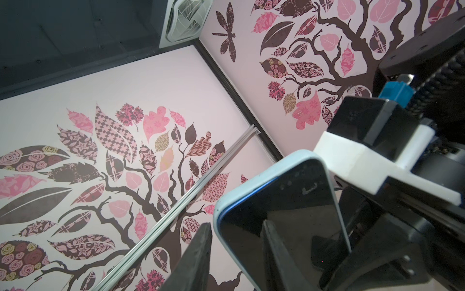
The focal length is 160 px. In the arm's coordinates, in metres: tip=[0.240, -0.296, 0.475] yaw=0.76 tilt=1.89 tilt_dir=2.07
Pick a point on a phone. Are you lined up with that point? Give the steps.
Phone: pixel (289, 214)
Spot straight below the gripper: (233, 232)
Error right in the picture ≈ 0.032 m
Error up in the picture ≈ 0.006 m
Picture right, in the arm's axes = (cos(yaw), sin(yaw)) = (cos(0.76), sin(0.76)) = (0.725, 0.689)
Picture up, in the arm's axes = (-sin(yaw), cos(yaw)) = (-0.689, 0.725)
Move = error right * picture right + error up * picture up = 0.032 * (0.725, 0.689) + 0.006 * (-0.689, 0.725) = (0.019, 0.026) m
Target = tip + move = (0.240, -0.296) + (0.019, 0.026) = (0.259, -0.270) m
Length of the move = sqrt(0.019^2 + 0.026^2) = 0.032 m
Lined up (within 0.02 m)? 0.032 >= 0.02, so no
